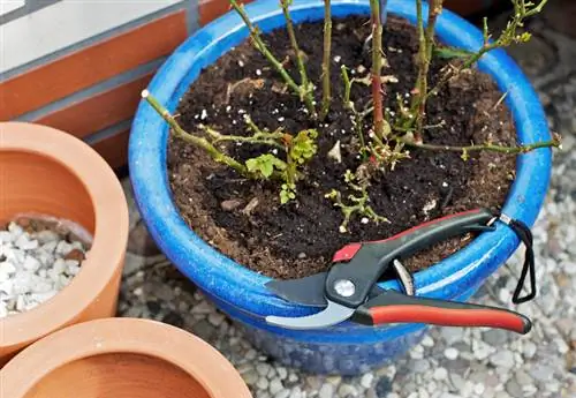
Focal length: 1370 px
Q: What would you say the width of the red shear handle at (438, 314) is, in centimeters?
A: approximately 1.8 cm
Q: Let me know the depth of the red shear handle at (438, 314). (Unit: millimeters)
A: approximately 1034 mm
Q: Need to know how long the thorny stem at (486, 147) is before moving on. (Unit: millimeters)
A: approximately 128 mm
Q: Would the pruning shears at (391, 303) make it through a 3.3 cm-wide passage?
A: no
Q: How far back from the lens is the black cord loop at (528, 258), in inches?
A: approximately 44.9 in
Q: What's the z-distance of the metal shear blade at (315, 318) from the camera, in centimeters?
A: approximately 106.3 cm
